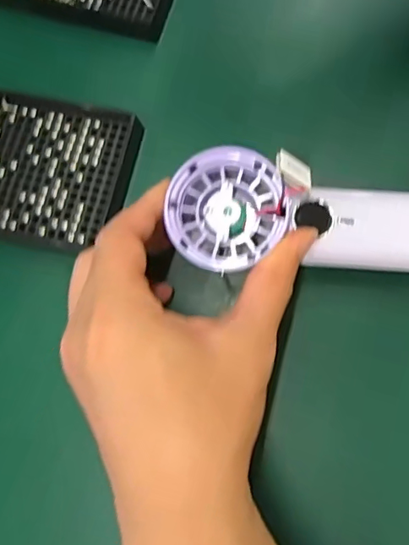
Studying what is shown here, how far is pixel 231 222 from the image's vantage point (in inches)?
10.55

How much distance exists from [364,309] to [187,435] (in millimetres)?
157

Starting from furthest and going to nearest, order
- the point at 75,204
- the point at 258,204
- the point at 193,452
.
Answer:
1. the point at 75,204
2. the point at 258,204
3. the point at 193,452

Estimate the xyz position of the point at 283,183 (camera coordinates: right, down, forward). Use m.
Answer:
(0.040, -0.045, 0.258)

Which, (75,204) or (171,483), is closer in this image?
(171,483)

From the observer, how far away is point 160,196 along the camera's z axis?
26.3cm

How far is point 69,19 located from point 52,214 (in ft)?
0.460

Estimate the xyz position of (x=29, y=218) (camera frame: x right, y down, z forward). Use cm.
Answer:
(-10.3, -3.4, 31.6)

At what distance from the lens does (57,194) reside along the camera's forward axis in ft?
1.036

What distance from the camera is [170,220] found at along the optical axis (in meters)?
0.264

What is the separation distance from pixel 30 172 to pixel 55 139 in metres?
0.025

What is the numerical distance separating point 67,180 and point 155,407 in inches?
6.23

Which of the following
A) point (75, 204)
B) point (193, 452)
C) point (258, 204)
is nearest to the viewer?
point (193, 452)

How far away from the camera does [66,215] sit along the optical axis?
0.314 metres

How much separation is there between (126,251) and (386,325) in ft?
0.581

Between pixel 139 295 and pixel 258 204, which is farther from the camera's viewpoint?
pixel 258 204

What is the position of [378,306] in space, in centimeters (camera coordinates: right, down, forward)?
(10.7, 1.9, 32.6)

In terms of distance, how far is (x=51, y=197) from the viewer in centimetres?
31.6

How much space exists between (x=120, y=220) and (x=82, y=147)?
0.308 ft

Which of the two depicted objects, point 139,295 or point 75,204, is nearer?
point 139,295

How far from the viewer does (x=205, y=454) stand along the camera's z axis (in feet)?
0.716

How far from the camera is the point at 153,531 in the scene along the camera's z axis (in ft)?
0.751

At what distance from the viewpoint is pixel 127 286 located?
0.229m
